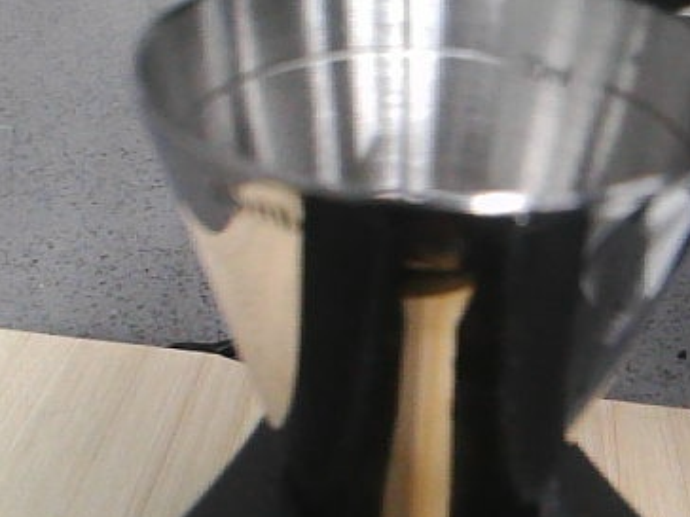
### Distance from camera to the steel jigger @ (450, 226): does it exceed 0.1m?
nope

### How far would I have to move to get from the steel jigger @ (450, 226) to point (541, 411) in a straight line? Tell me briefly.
It's about 0.021m.

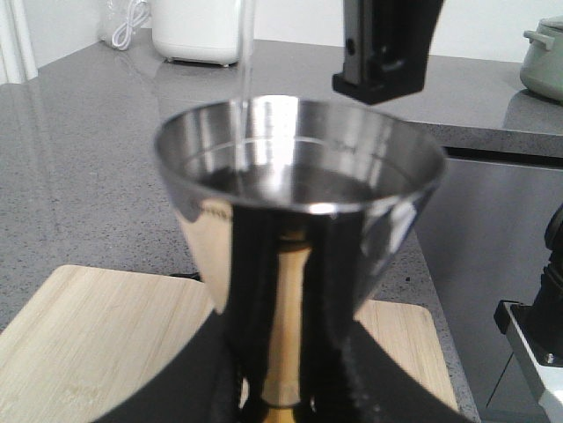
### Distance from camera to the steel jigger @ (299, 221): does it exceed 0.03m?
yep

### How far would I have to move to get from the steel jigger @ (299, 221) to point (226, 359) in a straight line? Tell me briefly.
It's about 0.035m.

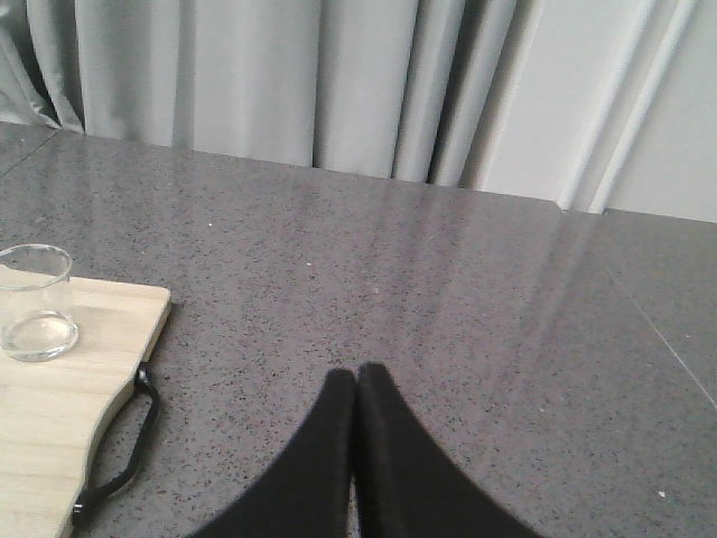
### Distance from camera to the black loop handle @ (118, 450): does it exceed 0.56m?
nope

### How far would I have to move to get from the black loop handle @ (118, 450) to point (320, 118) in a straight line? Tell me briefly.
It's about 0.511m.

